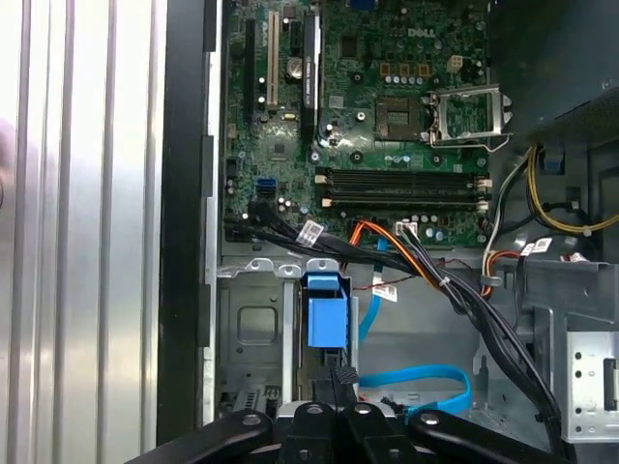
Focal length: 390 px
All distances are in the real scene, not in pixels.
Query: For the log: distance between the point at 448,142 and the point at 334,334?
Result: 23.5 cm
Query: Give the depth of the point at 193,448 relative to the camera.
Result: 9.5 cm
Query: Depth reading at the point at 448,142?
Result: 35.5 cm
Query: The point at 339,330 is further than the point at 395,419 by how much?
Result: 9.6 cm
Query: Which is the more faraway one, the point at 334,334 or the point at 44,353?
Result: the point at 44,353
Query: How far from the point at 44,353 is the point at 193,448?
Result: 34.0 cm
Query: Given 10 cm, is the point at 196,200 nearer the camera than that? Yes or no?
Result: no
